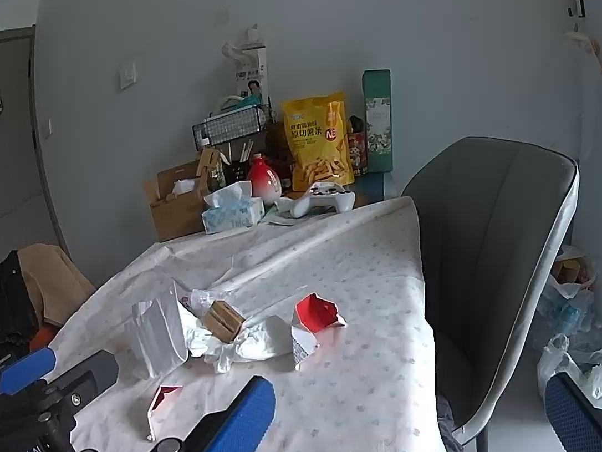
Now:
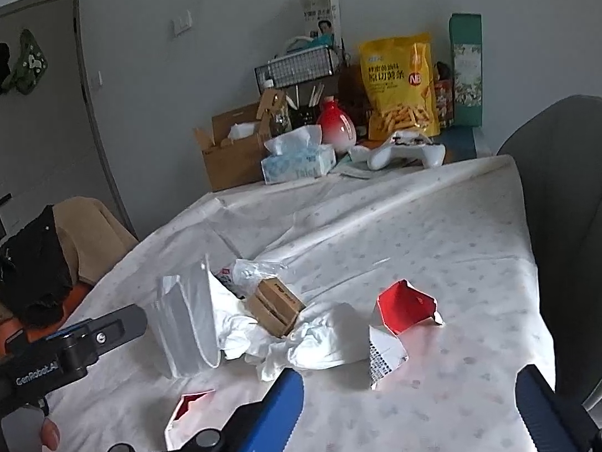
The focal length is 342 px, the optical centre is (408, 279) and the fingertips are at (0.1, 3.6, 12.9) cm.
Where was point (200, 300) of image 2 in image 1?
[170, 314]
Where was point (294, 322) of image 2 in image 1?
[238, 329]
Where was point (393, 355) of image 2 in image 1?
[309, 344]
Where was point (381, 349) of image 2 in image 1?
[300, 341]
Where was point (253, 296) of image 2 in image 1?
[207, 314]
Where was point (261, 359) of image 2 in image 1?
[216, 357]
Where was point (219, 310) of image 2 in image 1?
[183, 323]
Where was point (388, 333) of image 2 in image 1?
[304, 329]
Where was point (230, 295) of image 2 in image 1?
[190, 315]
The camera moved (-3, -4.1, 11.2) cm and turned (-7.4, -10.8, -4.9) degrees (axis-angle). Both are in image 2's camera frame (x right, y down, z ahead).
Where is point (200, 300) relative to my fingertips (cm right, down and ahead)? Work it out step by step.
In image 1: (170, 314)
Lens distortion: too large to triangulate
Depth by eye ≈ 24.0 cm
Right of the camera ≈ -16.9 cm
Down from the camera ≈ 1.8 cm
Offset = (right, down, depth) − fingertips = (-16.9, 1.8, 24.0) − (0.1, 3.6, 12.9) = (-17.0, -1.8, 11.1) cm
Would the fingertips close on that exact spot? no
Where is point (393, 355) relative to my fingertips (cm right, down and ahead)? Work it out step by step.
In image 1: (309, 344)
Lens distortion: small
With the camera's turn undone = (309, 344) rotated by (7.4, 10.8, 4.9) degrees = (374, 292)
Disparity in y = 292 − 355 = -63 px
Pixels from centre = 292 − 279 = 13 px
Depth = (focal length × move down − pixels from centre × move ahead) ÷ disparity = (342 × (-4.1) − 13 × 11.2) ÷ (-63) = (-1402.2 − 145.6) ÷ (-63) = -1547.8 ÷ (-63) = 24.6 cm
Right of the camera = (x − centre x) × depth ÷ focal length = (393 − 408) × 24.6 ÷ 342 = -1.1 cm
Down from the camera = (y − centre y) × depth ÷ focal length = (355 − 279) × 24.6 ÷ 342 = 5.5 cm
Offset = (right, down, depth) − fingertips = (-1.1, 5.5, 24.6) − (0.1, 3.6, 12.9) = (-1.2, 1.9, 11.7) cm
Would the fingertips close on that exact spot? no
